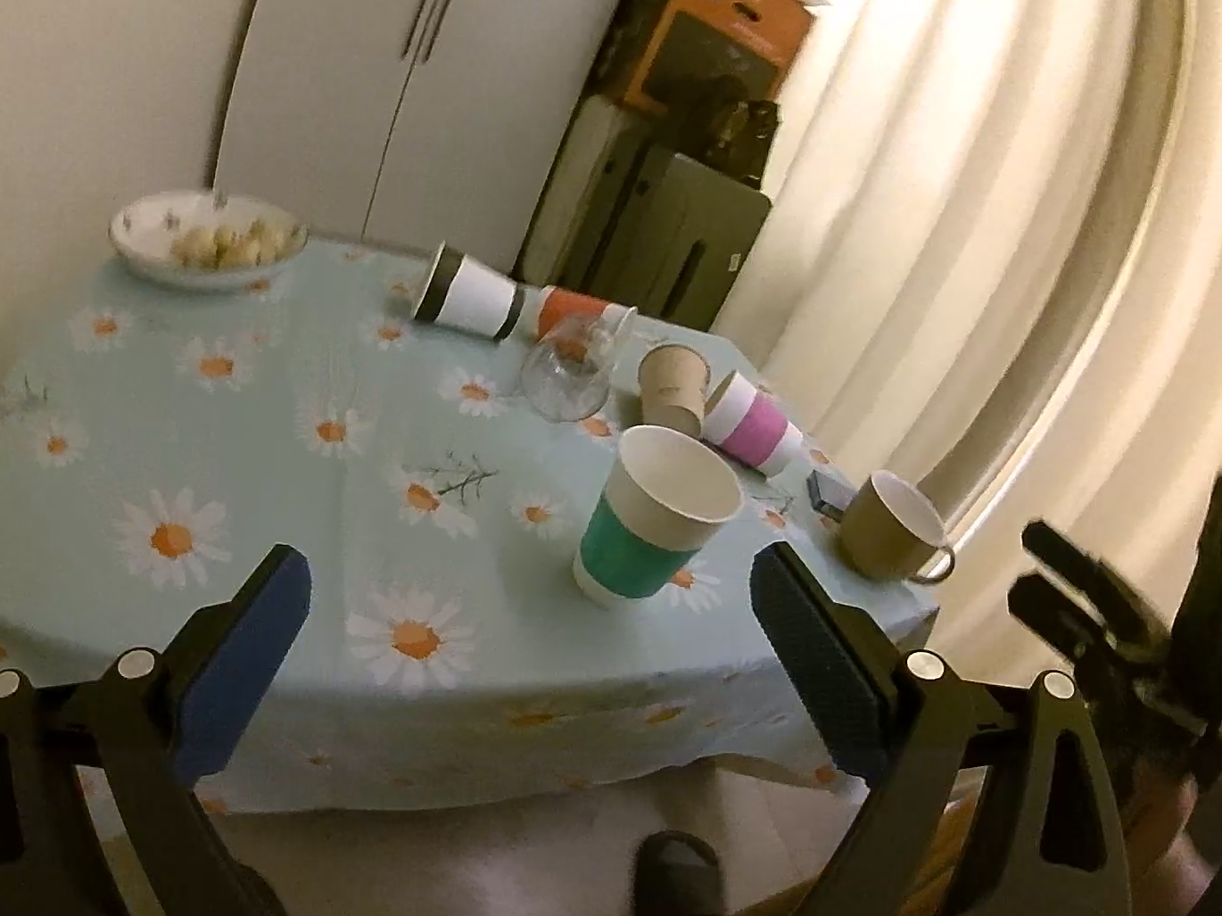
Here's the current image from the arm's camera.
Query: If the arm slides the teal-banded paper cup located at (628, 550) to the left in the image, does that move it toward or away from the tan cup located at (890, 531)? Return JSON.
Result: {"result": "away from"}
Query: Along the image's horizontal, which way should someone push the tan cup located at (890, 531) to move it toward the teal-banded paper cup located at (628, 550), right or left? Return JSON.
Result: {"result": "left"}
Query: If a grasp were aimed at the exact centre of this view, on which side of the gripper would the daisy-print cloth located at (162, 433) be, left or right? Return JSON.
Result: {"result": "left"}
